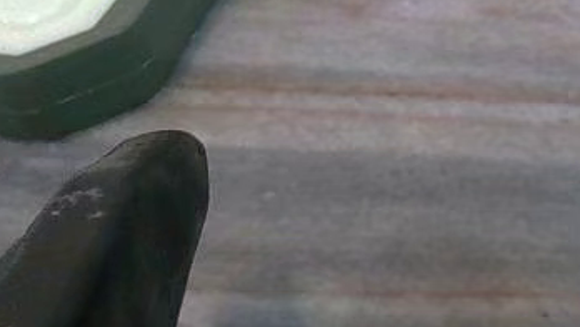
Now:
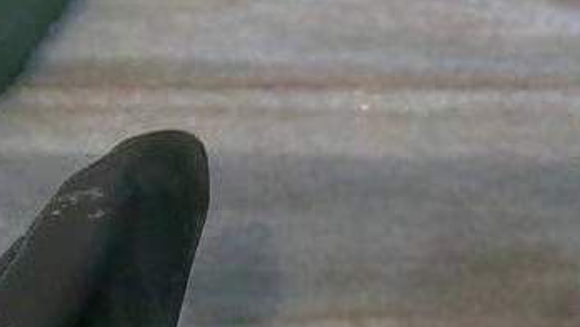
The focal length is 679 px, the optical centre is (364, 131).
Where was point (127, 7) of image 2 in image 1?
[260, 19]
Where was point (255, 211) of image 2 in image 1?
[391, 203]
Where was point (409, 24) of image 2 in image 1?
[518, 43]
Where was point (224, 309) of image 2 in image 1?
[369, 286]
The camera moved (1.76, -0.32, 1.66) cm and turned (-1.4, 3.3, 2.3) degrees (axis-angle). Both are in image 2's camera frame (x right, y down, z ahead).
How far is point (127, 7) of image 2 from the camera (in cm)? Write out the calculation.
Same point in image 1: (260, 19)
Lens distortion: small
With the camera's turn undone = (260, 19) rotated by (1.4, -3.3, -2.3) degrees = (214, 6)
Parallax in x = 214 − 127 = 87 px
Pixels from centre = 214 − 364 = -150 px
Depth = (focal length × move right − pixels from centre × move ahead) ÷ parallax = (679 × 1.76 − (-150) × 1.66) ÷ 87 = (1195.04 − (-249)) ÷ 87 = 1444.04 ÷ 87 = 16.6 cm
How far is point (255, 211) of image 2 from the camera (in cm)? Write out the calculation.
Same point in image 1: (391, 203)
Lens distortion: small
With the camera's turn undone = (391, 203) rotated by (1.4, -3.3, -2.3) degrees = (354, 186)
Parallax in x = 354 − 255 = 99 px
Pixels from centre = 354 − 364 = -10 px
Depth = (focal length × move right − pixels from centre × move ahead) ÷ parallax = (679 × 1.76 − (-10) × 1.66) ÷ 99 = (1195.04 − (-16.6)) ÷ 99 = 1211.64 ÷ 99 = 12.2 cm
